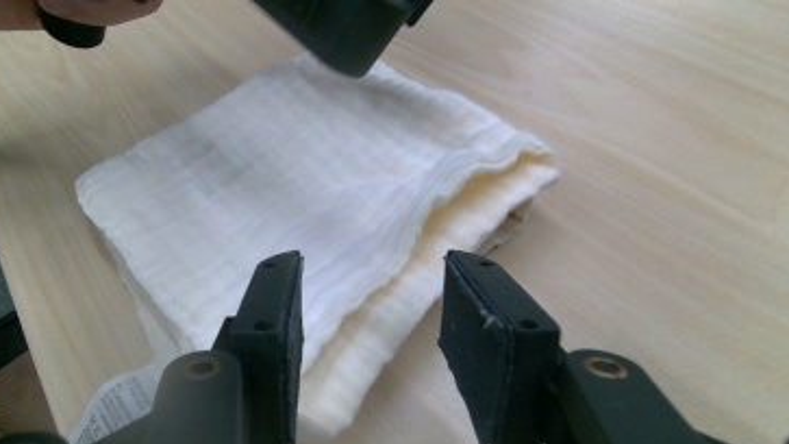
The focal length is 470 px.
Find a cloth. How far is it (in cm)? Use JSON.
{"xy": [366, 173], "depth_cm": 18.2}
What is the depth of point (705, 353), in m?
0.139
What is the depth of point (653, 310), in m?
0.149
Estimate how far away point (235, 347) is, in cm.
7.3
